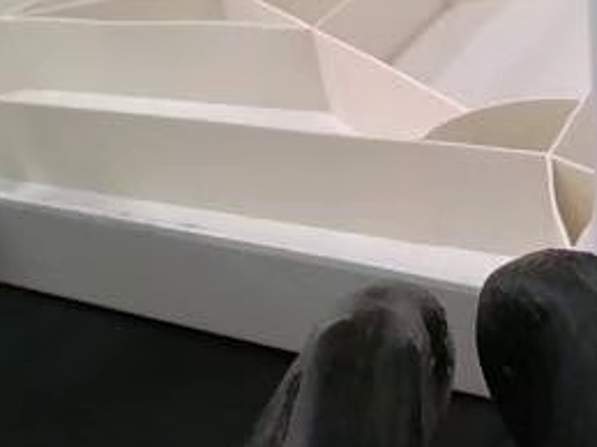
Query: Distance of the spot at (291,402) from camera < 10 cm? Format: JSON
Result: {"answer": true}
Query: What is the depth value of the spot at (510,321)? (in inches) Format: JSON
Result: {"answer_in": 3.5}
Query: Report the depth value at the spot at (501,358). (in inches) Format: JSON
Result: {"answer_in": 3.6}
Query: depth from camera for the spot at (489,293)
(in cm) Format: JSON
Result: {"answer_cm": 9.6}
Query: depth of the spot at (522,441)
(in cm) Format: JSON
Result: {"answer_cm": 8.5}
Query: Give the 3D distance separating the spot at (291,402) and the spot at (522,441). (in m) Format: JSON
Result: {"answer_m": 0.025}
